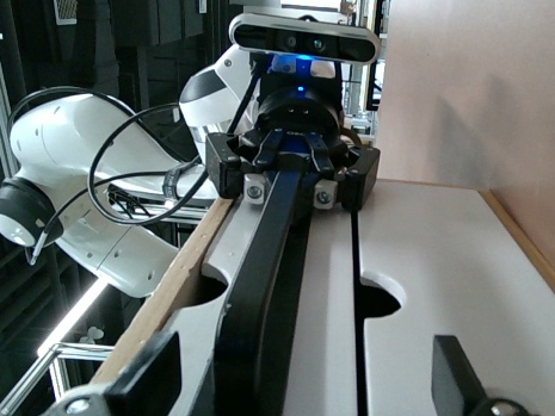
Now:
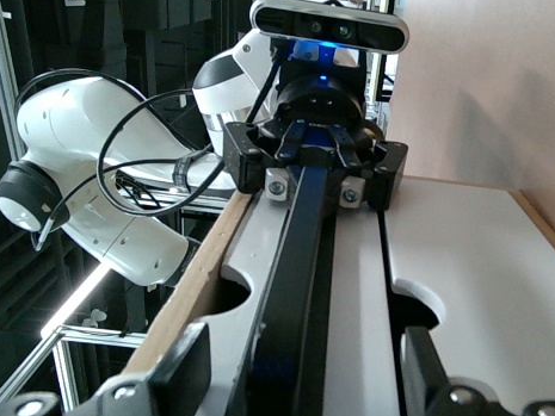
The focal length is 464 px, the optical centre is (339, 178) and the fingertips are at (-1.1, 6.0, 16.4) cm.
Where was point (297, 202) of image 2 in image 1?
[269, 202]
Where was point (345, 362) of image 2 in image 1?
[310, 345]
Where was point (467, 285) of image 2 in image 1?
[429, 275]
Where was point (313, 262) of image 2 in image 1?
[279, 253]
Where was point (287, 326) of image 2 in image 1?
[250, 305]
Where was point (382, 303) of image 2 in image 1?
[349, 293]
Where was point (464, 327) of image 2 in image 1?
[424, 312]
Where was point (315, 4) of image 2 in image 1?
[290, 19]
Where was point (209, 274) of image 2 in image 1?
[189, 271]
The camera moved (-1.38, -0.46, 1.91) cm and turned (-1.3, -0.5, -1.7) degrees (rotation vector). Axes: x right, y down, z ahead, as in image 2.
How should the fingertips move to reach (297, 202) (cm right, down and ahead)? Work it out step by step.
Match in image 1: (269, 202)
Lens distortion: small
Corrected for the turn = (269, 202) rotated by (1.3, 0.5, 1.7) degrees = (273, 189)
Disparity in x = 273 − 297 = -24 px
Pixels from centre = 273 − 339 = -66 px
Depth = (focal length × move right − pixels from centre × move ahead) / disparity = (464 × (-1.38) − (-66) × 1.91) / (-24) = (-640.32 − (-126.06)) / (-24) = -514.26 / (-24) = 21.4 cm
Right of the camera = (x − centre x) × depth / focal length = (297 − 339) × 21.4 / 464 = -1.9 cm
Down from the camera = (y − centre y) × depth / focal length = (202 − 178) × 21.4 / 464 = 1.1 cm
Offset = (right, down, depth) − fingertips = (-1.9, 1.1, 21.4) − (-1.1, 6.0, 16.4) = (-0.8, -4.9, 5.0) cm
Between the fingers? no
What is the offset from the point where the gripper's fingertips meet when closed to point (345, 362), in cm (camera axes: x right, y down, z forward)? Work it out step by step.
Match in image 1: (310, 345)
Lens distortion: small
Corrected for the turn = (310, 345) rotated by (1.3, 0.5, 1.7) degrees = (310, 332)
Disparity in x = 310 − 345 = -35 px
Pixels from centre = 310 − 339 = -29 px
Depth = (focal length × move right − pixels from centre × move ahead) / disparity = (464 × (-1.38) − (-29) × 1.91) / (-35) = (-640.32 − (-55.39)) / (-35) = -584.93 / (-35) = 16.7 cm
Right of the camera = (x − centre x) × depth / focal length = (345 − 339) × 16.7 / 464 = 0.2 cm
Down from the camera = (y − centre y) × depth / focal length = (362 − 178) × 16.7 / 464 = 6.6 cm
Offset = (right, down, depth) − fingertips = (0.2, 6.6, 16.7) − (-1.1, 6.0, 16.4) = (1.3, 0.6, 0.3) cm
Between the fingers? yes
